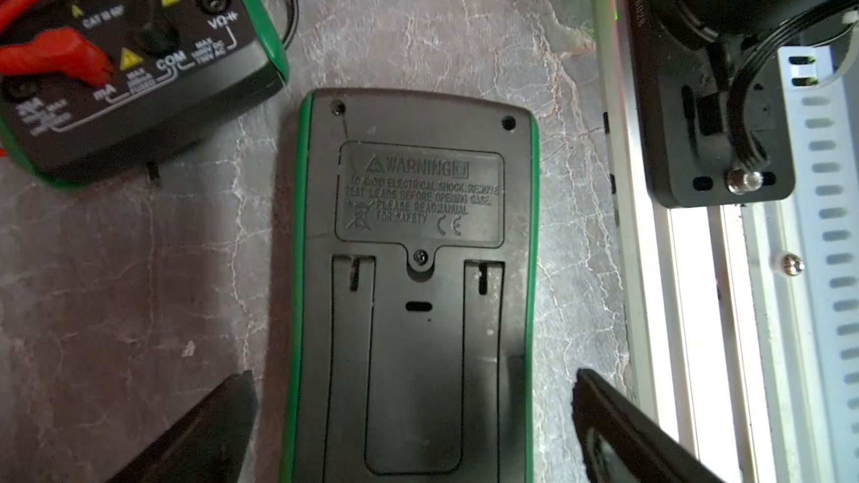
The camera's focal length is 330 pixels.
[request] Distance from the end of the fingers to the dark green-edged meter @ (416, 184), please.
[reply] 6 centimetres
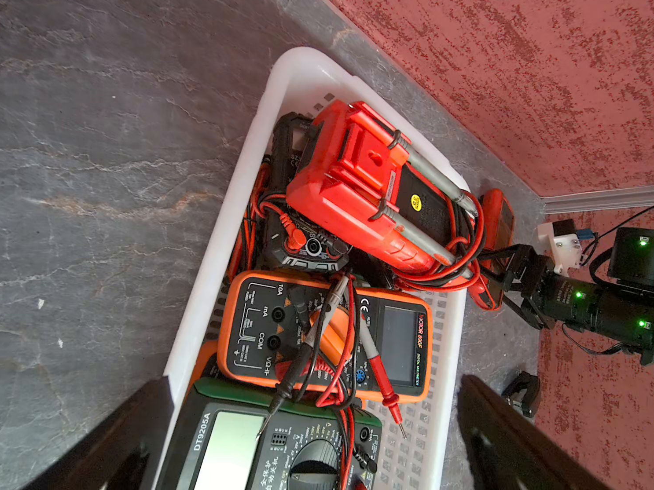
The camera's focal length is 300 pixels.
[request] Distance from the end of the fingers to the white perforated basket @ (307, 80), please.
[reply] 20 centimetres
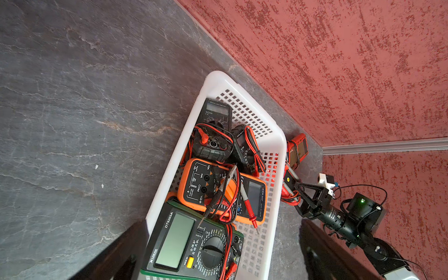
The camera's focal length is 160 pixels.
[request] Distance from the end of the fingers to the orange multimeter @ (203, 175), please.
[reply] 18 centimetres
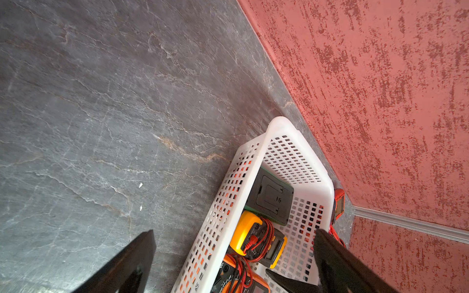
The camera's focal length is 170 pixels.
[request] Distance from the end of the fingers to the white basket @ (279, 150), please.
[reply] 23 centimetres
